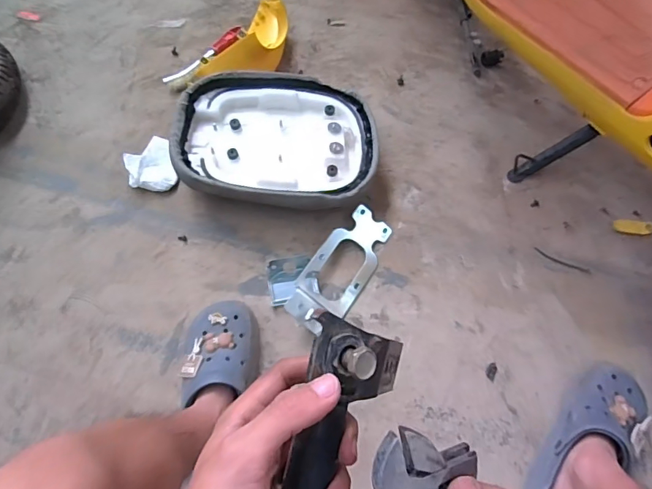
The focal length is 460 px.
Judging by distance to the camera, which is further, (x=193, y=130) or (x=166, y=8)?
(x=166, y=8)

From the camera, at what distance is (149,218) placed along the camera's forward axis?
82.9 centimetres

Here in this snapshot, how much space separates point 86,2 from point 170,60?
0.277 meters

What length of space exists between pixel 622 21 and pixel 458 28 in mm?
418

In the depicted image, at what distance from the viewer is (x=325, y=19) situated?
1.083m

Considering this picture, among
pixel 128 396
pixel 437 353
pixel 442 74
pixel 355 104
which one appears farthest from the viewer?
pixel 442 74

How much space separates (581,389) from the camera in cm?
73.7

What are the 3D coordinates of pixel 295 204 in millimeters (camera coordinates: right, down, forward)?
(-53, -69, 784)

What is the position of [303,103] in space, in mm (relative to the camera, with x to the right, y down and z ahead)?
(-44, -273, 876)

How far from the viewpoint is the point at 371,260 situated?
2.708 ft

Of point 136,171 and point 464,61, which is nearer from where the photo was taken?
point 136,171

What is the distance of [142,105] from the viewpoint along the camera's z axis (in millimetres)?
942

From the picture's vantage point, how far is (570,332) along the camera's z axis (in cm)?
79.9

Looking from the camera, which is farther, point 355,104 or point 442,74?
point 442,74

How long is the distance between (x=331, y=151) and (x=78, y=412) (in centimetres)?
59.2

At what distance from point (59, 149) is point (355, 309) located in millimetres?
648

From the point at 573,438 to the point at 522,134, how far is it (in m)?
0.601

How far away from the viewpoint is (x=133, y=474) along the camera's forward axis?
35.8 cm

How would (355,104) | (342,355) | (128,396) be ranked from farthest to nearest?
(355,104), (128,396), (342,355)

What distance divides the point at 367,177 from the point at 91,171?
0.525 m

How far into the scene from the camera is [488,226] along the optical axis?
0.908 meters

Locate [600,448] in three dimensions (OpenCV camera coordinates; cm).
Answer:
(37.1, 27.7, 64.7)

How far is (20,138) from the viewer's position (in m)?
0.866
